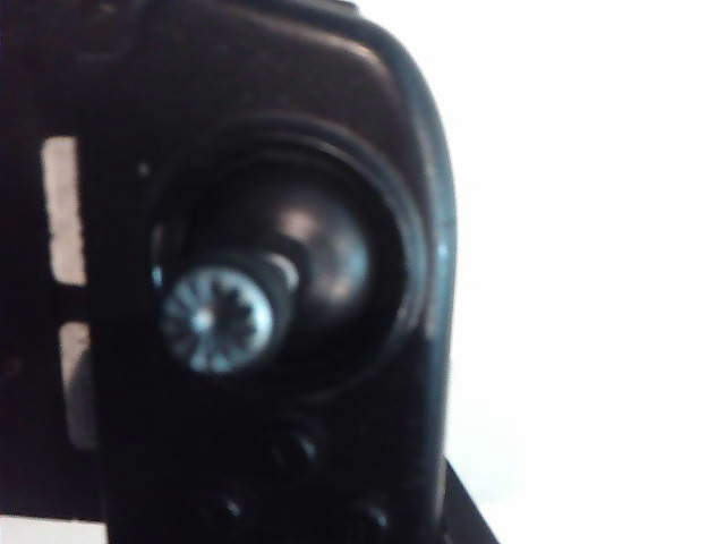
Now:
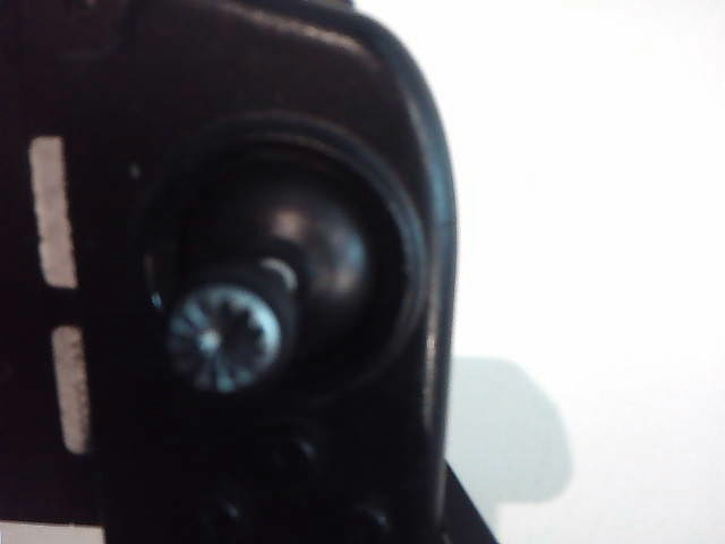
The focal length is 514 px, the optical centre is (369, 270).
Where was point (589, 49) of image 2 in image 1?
out of view
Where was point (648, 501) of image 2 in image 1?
out of view
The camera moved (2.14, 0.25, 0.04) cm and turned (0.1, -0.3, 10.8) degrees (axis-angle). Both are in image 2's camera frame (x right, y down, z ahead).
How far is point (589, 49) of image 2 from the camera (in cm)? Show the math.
In image 1: out of view, so can't triangulate
Depth ≈ 8.6 cm
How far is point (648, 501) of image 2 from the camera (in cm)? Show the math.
In image 1: out of view, so can't triangulate
Depth ≈ 11.7 cm
